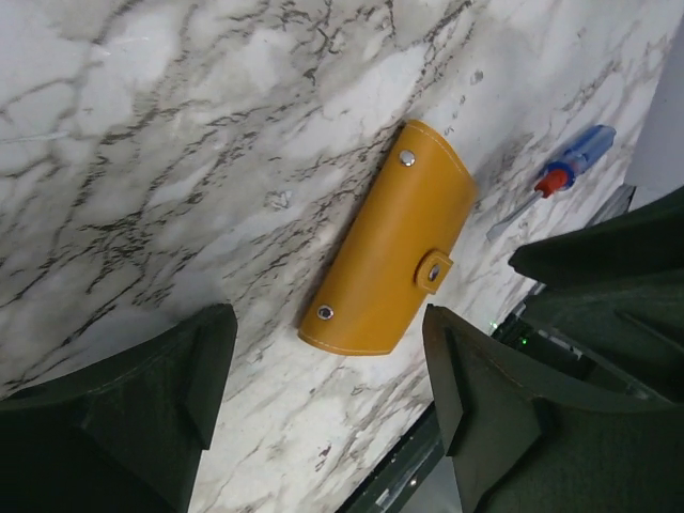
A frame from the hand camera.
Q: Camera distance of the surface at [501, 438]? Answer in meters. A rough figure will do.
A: 0.08 m.
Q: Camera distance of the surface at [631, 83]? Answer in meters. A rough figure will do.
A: 0.39 m.
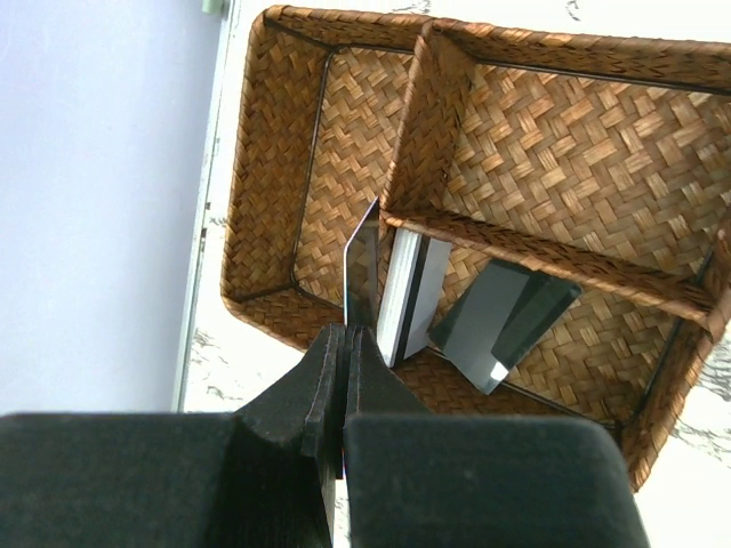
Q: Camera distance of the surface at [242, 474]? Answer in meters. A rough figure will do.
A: 0.04 m.
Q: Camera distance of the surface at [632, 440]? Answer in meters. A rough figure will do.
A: 0.23 m.
